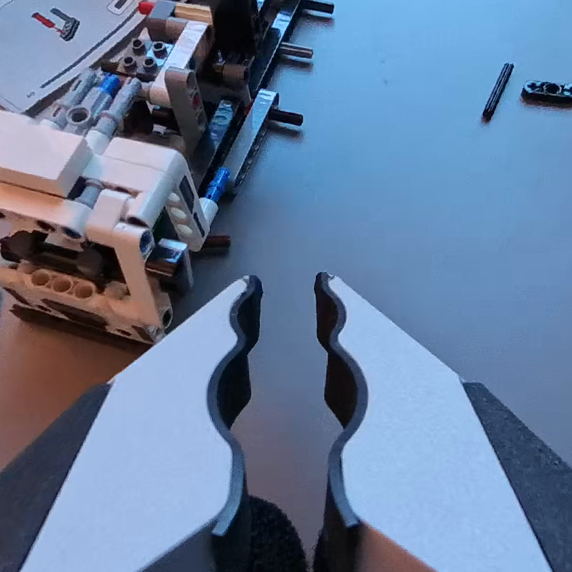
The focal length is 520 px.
the black axle at pixel (497, 91) distance to camera = 23.0 cm
viewer distance to the short black beam at pixel (550, 92) = 23.3 cm
camera depth of pixel (346, 328) = 11.2 cm
3D distance between the short black beam at pixel (550, 92) and the black axle at pixel (497, 91) = 2.4 cm
